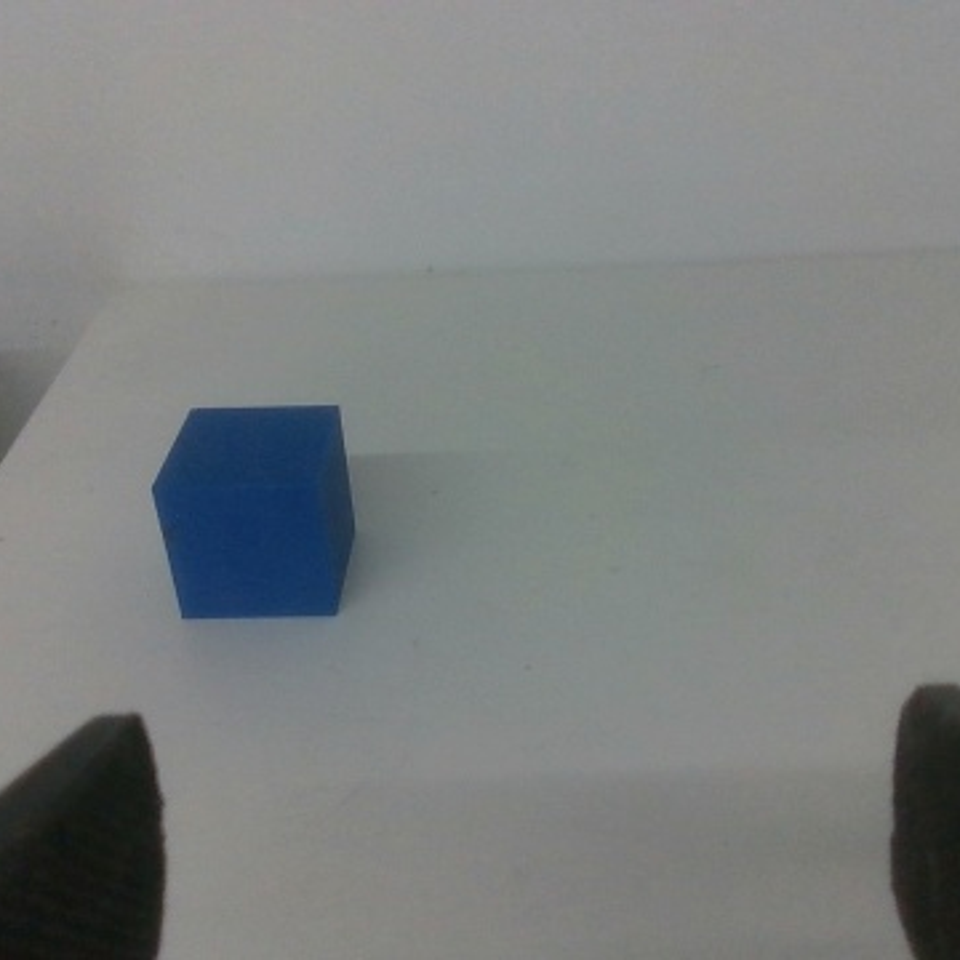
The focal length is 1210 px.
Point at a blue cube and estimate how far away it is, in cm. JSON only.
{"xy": [252, 481], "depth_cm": 36.5}
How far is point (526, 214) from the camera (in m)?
0.61
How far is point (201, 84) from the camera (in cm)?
58.1
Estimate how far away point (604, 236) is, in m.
0.62
